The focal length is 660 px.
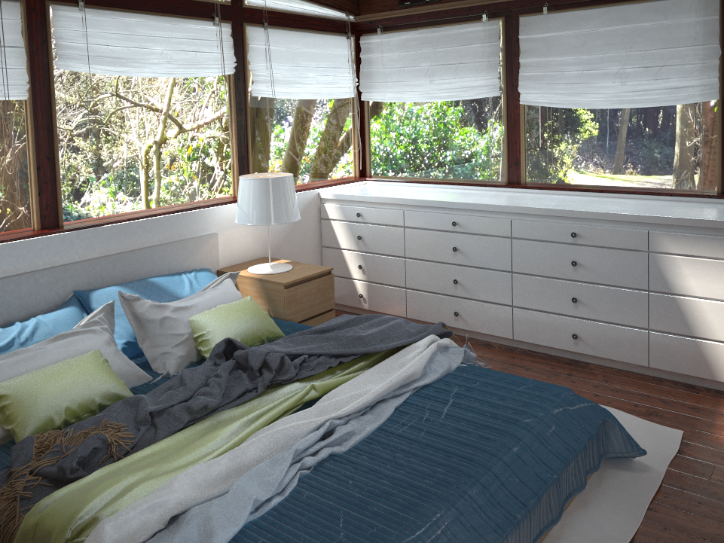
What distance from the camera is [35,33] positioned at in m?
3.19

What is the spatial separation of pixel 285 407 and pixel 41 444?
2.80 ft

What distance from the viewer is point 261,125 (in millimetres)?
4516

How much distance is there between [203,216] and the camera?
4065 mm

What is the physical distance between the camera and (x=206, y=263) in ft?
13.4

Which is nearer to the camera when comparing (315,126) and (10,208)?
(10,208)

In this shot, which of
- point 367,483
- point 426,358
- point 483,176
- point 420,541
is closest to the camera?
point 420,541

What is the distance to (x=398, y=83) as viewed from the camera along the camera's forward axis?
4.96m

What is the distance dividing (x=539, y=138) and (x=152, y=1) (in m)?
2.69

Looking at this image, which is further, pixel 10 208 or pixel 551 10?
pixel 551 10

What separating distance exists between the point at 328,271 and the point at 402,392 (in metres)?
1.42

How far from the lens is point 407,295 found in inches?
180

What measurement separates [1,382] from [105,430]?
56 cm

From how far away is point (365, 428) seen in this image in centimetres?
253

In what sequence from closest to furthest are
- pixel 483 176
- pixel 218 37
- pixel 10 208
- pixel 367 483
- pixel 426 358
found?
pixel 367 483, pixel 426 358, pixel 10 208, pixel 218 37, pixel 483 176

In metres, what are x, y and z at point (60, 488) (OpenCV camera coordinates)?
(-0.96, 0.68, 2.24)

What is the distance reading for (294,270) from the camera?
13.4 ft

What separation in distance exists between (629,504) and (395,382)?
0.95m

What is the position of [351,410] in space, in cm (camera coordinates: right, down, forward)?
(-4, 50, 256)

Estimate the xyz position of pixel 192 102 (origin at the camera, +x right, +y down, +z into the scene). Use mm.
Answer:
(-1073, -1057, 4029)

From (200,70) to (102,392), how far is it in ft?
7.05

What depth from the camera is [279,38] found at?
4494 millimetres

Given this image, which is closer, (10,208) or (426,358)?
(426,358)
